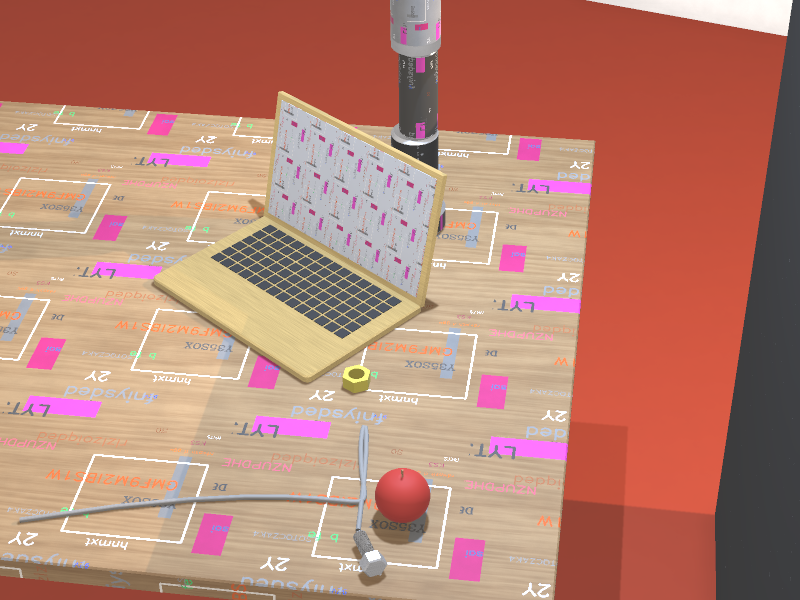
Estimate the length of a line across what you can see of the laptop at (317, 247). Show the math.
Physical size ≈ 32.2 cm
Opposite edges: (252, 348), (385, 143)
Size in pixels = √((385 - 252)² + (348 - 143)²) = 244 px
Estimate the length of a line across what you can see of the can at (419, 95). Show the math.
Physical size ≈ 5.1 cm
Opposite edges: (399, 95), (437, 95)
Size in pixels = 437 - 399 = 38 px
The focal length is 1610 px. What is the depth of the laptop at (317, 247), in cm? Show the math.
Depth = focal length · physical size / size in pixels = 1610 · 32.2 / 244 = 212.5 cm
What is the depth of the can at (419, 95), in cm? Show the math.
Depth = focal length · physical size / size in pixels = 1610 · 5.1 / 38 = 216.1 cm
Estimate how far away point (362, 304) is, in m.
2.150
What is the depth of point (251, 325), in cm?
211.8
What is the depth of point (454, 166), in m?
2.447
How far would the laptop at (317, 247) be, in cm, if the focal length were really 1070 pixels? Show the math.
Depth = focal length · physical size / size in pixels = 1070 · 32.2 / 244 = 141.2 cm
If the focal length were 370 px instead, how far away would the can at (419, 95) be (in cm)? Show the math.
Depth = focal length · physical size / size in pixels = 370 · 5.1 / 38 = 49.7 cm
